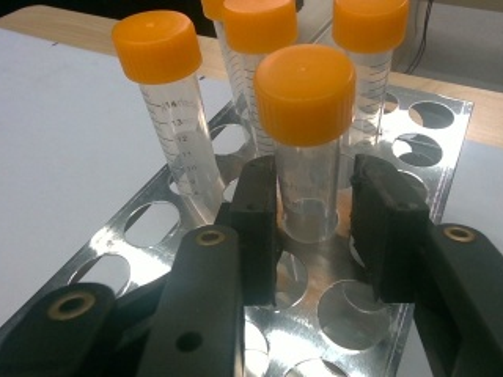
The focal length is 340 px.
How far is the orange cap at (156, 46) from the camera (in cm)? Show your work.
Physical span ≈ 2.0 cm
Edge pixels: (119, 59), (195, 34)
Span in pixels = √((195 − 119)² + (59 − 34)²) = 80 px
Distance = focal length × physical span / span in pixels = 340 × 2.0 / 80 = 8.5 cm
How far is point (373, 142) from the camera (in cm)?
13.2
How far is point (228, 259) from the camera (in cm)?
6.4
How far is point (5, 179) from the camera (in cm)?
23.9
